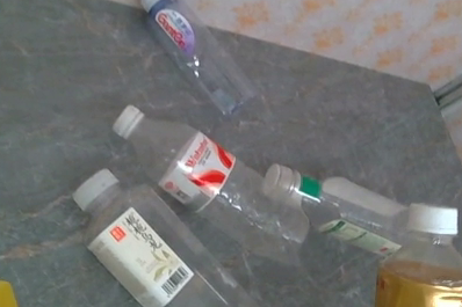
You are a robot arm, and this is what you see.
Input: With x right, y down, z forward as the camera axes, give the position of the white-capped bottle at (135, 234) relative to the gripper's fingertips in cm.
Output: (-8.7, 5.0, 29.3)
